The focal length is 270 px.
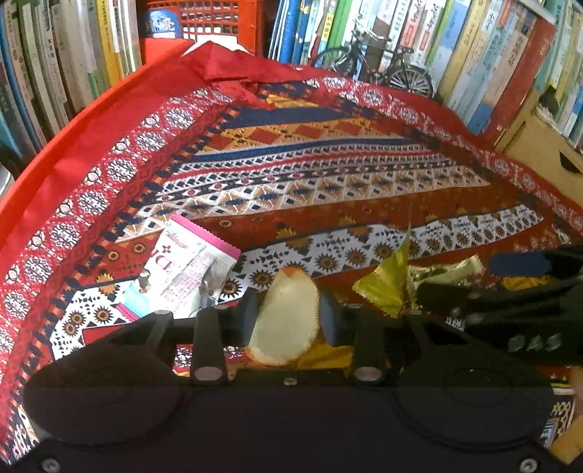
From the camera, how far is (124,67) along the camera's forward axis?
0.314 metres

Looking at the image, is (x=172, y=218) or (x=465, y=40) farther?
(x=465, y=40)

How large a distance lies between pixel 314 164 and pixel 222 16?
0.262 m

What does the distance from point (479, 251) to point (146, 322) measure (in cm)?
26.9

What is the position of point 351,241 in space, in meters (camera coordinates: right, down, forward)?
(0.047, 0.009, 0.206)

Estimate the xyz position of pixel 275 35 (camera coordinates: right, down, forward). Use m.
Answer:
(-0.021, -0.272, 0.310)

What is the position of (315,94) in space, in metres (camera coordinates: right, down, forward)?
(0.032, -0.170, 0.312)

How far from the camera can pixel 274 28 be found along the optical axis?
301 millimetres

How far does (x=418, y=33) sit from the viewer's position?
26.3 centimetres

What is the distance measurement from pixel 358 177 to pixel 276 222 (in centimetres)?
9.4

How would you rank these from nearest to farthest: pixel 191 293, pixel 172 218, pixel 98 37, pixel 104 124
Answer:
pixel 191 293 → pixel 172 218 → pixel 104 124 → pixel 98 37

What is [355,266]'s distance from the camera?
195mm

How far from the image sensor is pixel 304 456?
0.116ft

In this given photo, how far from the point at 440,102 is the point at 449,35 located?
0.358 ft

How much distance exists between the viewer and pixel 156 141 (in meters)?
0.227

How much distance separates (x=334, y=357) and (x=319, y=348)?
0.040ft

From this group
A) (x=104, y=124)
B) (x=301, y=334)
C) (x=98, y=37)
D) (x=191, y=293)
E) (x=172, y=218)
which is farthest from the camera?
(x=98, y=37)

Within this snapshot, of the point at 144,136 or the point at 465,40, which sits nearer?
the point at 144,136

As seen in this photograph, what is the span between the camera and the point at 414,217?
0.745 ft

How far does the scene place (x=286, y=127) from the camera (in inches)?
10.74

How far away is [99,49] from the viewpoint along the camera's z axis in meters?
0.255

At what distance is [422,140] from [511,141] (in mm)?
162

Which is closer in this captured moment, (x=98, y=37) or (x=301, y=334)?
(x=301, y=334)
